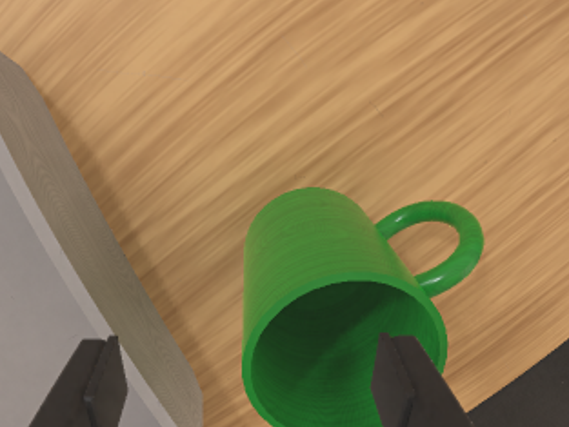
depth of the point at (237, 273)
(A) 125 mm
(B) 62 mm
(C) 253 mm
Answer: C
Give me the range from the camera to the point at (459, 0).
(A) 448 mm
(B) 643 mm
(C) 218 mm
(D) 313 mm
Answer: C
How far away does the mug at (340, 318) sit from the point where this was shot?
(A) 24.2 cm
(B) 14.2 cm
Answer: A
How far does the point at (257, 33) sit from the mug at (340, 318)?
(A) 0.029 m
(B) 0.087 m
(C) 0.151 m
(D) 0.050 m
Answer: C
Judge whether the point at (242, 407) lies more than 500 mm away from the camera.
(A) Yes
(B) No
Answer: B
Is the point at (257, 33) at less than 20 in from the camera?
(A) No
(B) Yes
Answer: B
